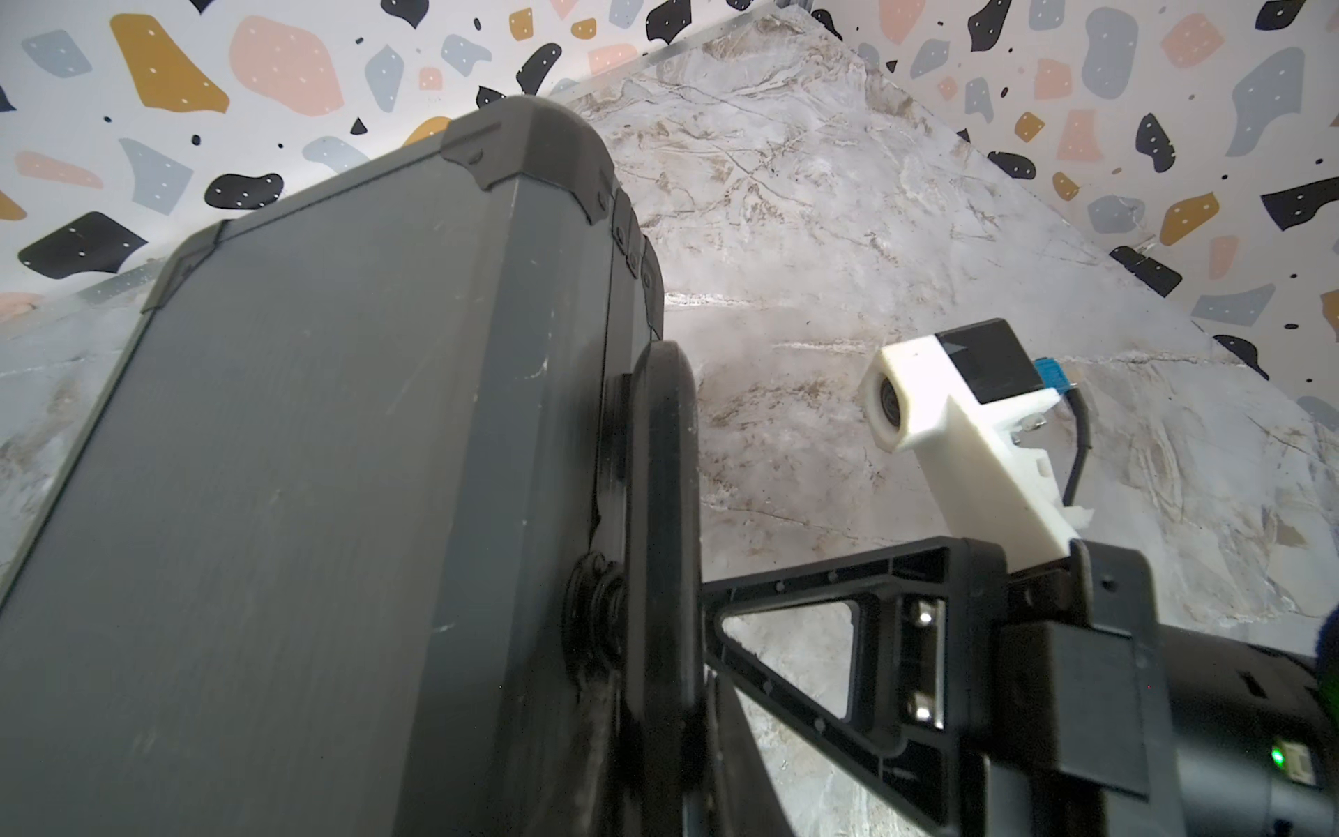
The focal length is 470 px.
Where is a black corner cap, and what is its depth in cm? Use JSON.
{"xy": [523, 134], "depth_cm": 13.1}
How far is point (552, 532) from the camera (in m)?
0.098
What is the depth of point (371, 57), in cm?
34.0
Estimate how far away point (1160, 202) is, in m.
0.388
